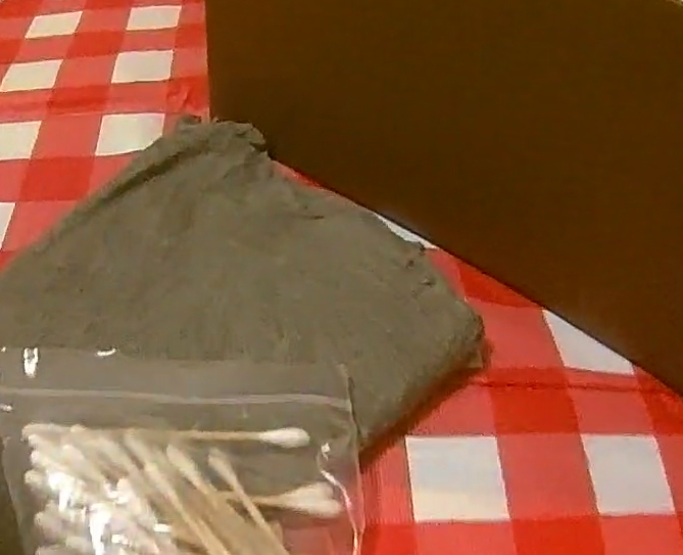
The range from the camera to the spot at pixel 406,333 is 0.221 m.
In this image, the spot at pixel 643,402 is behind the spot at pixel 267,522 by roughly 0.083 m.
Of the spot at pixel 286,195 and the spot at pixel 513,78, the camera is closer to the spot at pixel 513,78.
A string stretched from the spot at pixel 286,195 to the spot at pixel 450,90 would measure 0.072 m.
